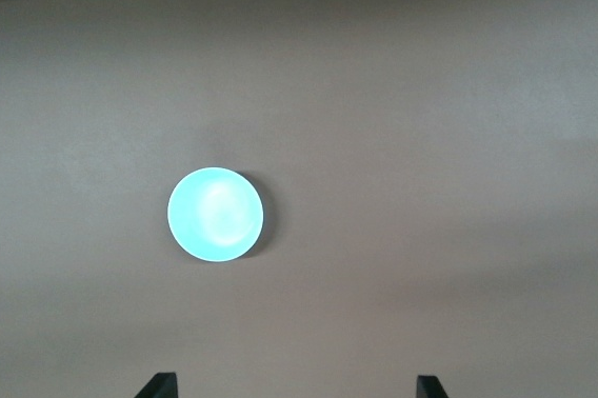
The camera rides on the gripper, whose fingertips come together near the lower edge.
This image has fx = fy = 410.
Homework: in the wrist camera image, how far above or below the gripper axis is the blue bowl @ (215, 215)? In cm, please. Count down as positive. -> -4.3
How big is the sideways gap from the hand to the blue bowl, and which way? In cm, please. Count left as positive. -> 13.8
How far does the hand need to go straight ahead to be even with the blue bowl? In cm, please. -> 39.6
